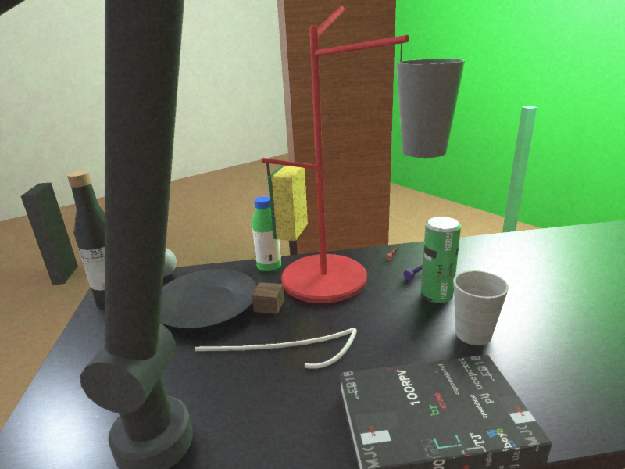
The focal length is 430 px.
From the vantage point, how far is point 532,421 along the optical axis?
451 millimetres

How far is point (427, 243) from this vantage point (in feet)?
2.190

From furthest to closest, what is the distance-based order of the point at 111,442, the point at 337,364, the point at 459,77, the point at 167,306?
the point at 167,306 → the point at 337,364 → the point at 459,77 → the point at 111,442

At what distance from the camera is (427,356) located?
1.938ft

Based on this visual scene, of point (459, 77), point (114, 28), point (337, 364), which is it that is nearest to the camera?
point (114, 28)

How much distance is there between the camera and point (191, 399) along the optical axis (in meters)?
0.540

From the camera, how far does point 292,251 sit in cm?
225.5

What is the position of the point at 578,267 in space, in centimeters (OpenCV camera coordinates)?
(48.3, 6.0, 78.0)

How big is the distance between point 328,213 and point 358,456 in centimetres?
153.5

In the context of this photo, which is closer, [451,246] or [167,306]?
[451,246]

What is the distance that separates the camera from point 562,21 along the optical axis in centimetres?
233.6

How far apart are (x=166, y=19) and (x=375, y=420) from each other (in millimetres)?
418

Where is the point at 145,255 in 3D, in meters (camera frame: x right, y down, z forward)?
(-0.136, 0.017, 0.352)

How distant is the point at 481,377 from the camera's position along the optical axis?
1.674ft

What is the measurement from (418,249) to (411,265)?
0.068m

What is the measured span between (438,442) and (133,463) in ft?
1.015

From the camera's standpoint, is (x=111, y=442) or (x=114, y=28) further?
(x=111, y=442)

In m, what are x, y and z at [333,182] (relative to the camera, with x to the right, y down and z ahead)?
(0.094, -0.228, 1.890)

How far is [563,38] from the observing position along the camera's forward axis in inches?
92.68

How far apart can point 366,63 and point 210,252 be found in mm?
1525

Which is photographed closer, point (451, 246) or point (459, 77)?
point (459, 77)

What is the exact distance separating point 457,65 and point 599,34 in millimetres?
2350

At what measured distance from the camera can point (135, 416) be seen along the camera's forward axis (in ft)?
1.409
